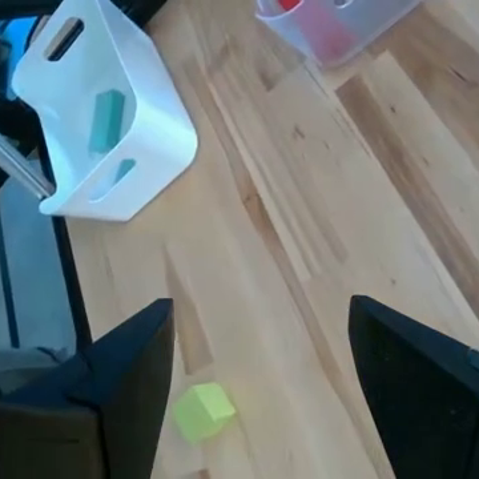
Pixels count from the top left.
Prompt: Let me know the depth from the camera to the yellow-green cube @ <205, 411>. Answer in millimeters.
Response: 303

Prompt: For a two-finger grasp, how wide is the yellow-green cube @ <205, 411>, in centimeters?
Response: 4.3

